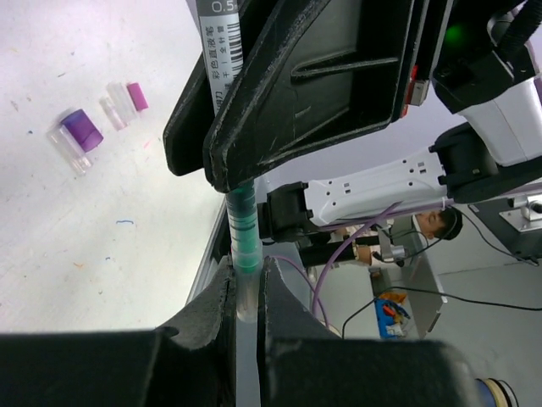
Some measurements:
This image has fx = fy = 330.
The depth of point [439, 26] is 4 inches.
The depth of point [326, 158] is 32 inches.
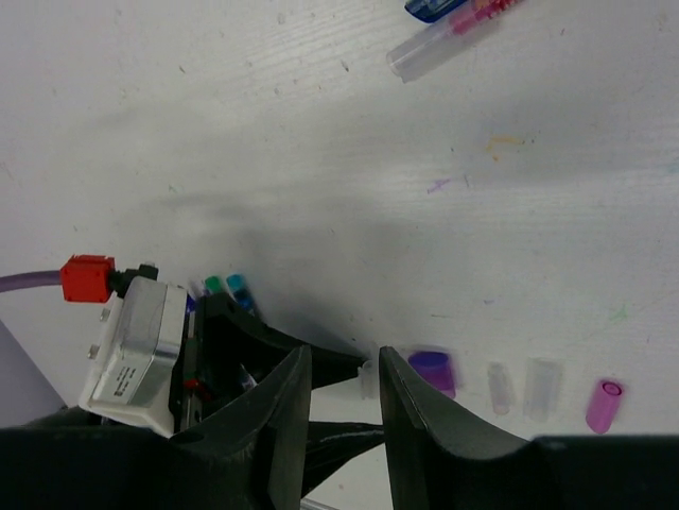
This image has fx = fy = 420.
The depth of point [232, 78] is 9 inches.
The depth of point [151, 341] is 6 inches.
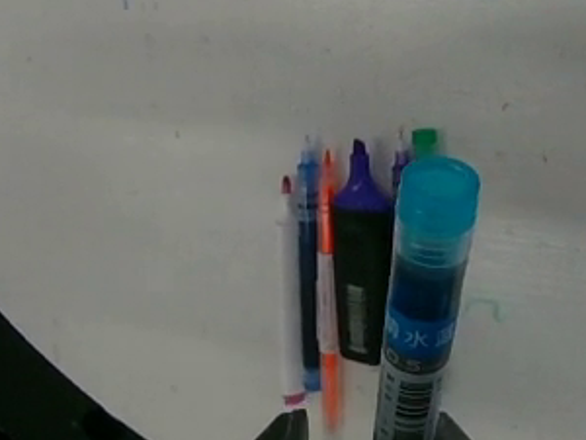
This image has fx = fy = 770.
The depth of point [280, 59] is 13 inches.
The depth of point [88, 419] is 6 inches.
